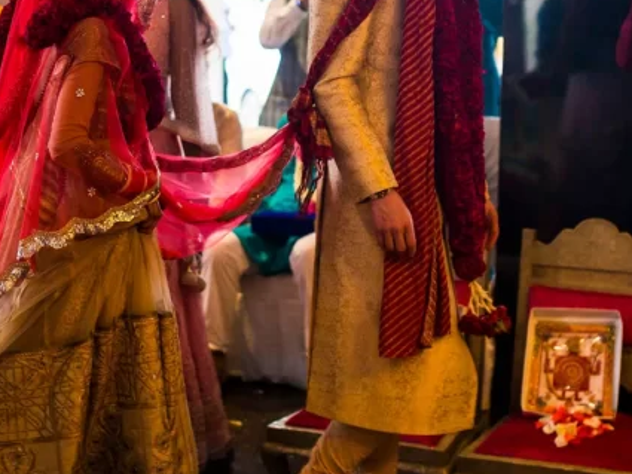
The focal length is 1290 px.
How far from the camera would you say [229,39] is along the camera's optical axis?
634 cm

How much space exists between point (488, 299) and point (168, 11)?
1300 mm

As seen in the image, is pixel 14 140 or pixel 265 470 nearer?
pixel 14 140

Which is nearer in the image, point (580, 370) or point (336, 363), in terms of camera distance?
point (336, 363)

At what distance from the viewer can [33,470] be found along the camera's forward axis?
2.91m

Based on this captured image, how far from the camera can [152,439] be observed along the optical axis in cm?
308

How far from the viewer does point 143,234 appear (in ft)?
10.2

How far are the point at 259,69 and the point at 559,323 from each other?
281 cm

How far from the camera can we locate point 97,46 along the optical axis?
9.44ft

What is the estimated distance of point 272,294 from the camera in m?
5.01

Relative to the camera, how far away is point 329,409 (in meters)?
3.08

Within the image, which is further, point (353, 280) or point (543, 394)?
point (543, 394)

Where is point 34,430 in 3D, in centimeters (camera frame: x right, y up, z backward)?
(-63, -43, -291)

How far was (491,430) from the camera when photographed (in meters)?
3.84

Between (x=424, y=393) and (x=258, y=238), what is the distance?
7.03 ft

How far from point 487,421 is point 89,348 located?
1639mm

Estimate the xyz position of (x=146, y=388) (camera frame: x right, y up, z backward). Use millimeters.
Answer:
(-405, -360, -3080)

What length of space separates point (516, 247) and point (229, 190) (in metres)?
1.23

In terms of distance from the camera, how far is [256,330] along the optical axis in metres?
5.07

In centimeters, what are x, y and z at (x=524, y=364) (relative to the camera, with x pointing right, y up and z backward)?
(64, -39, -398)

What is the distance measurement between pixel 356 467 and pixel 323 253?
1.83 feet
